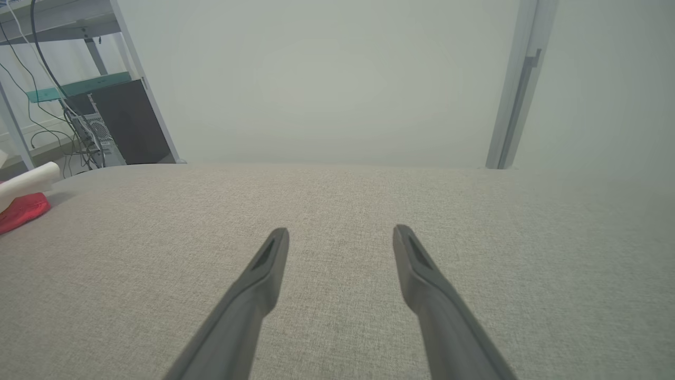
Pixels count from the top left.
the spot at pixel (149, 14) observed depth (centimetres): 64.7
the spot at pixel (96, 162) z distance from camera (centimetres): 138.0
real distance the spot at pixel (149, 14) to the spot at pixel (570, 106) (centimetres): 104.0
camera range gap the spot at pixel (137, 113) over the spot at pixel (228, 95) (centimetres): 76.1
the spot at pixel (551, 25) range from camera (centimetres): 48.3
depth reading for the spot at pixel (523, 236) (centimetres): 24.1
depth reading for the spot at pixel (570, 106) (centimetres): 54.9
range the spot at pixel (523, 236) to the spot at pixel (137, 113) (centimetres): 191.6
